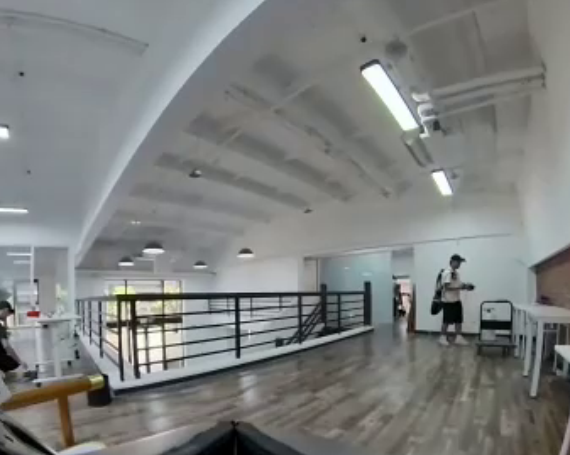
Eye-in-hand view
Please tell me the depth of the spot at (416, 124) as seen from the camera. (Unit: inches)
113.4 inches, roughly.
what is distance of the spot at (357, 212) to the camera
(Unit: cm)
Close to 632.1 centimetres.
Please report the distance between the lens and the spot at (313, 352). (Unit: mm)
The depth is 3723 millimetres.
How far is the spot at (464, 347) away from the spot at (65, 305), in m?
Best guess: 7.759 metres.
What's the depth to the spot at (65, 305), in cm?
I'd estimate 403.9 centimetres.
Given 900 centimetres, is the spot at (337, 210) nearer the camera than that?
Yes
